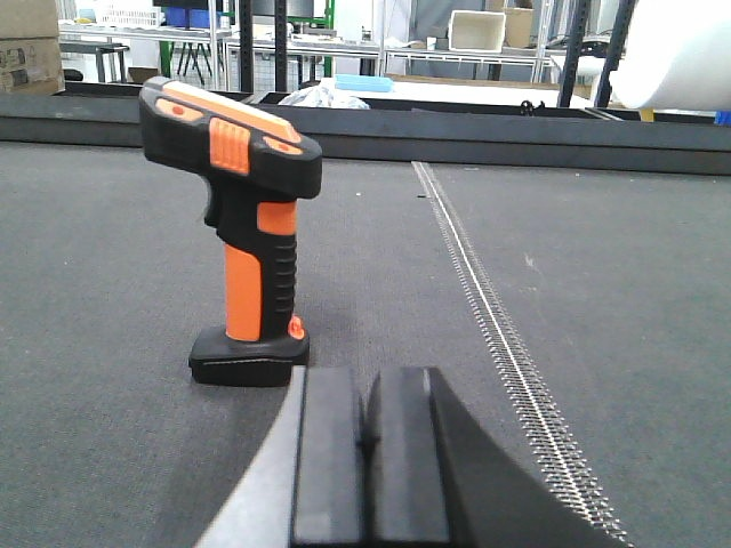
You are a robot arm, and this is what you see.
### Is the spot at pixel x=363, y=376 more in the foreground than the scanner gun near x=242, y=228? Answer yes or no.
No

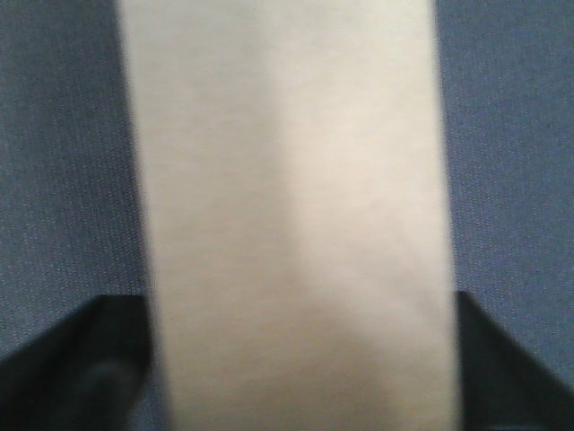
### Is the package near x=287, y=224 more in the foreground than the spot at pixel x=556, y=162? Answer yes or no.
Yes

